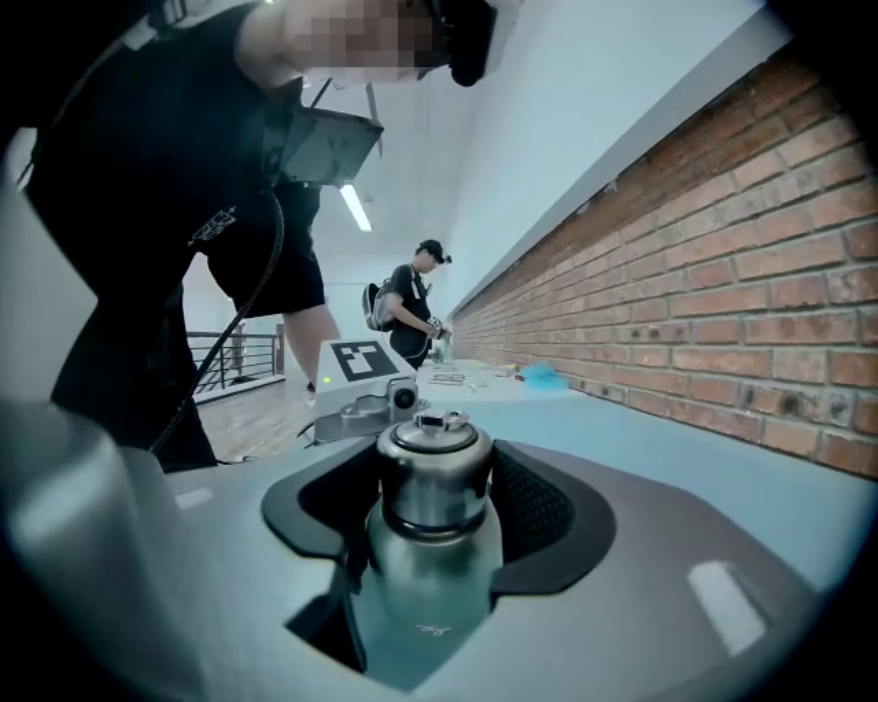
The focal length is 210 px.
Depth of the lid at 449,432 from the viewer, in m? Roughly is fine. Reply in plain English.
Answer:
The range from the camera to the lid at 449,432 is 0.09 m.
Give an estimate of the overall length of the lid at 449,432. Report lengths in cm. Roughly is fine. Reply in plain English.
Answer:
Lengthwise, the lid at 449,432 comes in at around 4 cm.
